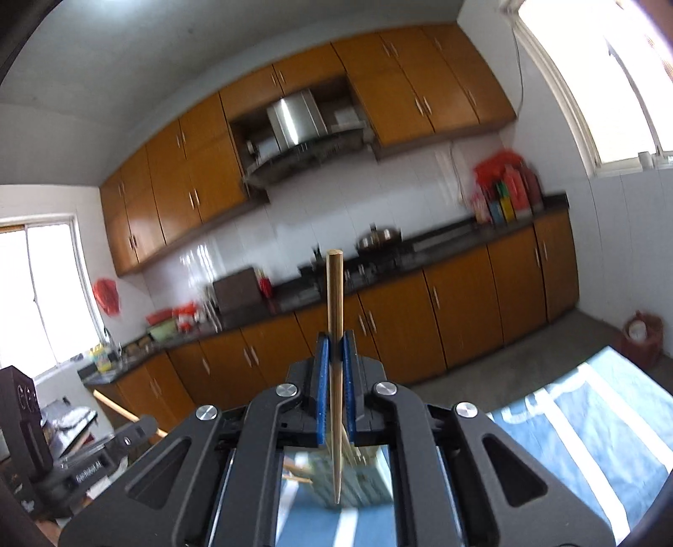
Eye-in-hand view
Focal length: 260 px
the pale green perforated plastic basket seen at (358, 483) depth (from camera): 11.2 in
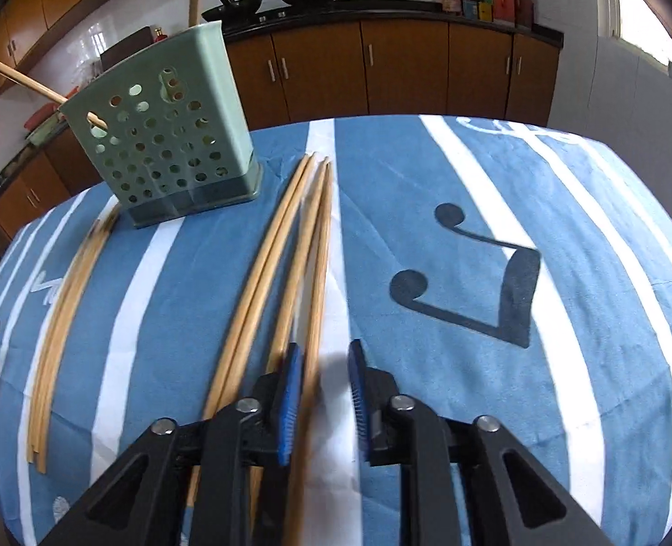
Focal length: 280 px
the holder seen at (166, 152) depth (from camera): 6.8 in
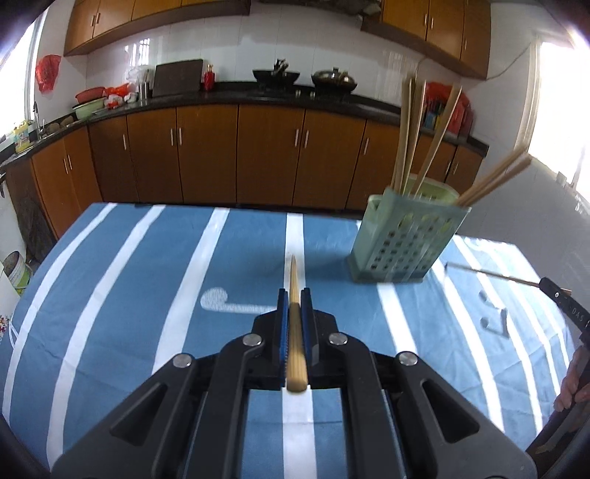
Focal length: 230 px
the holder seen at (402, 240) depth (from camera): 10.4 in
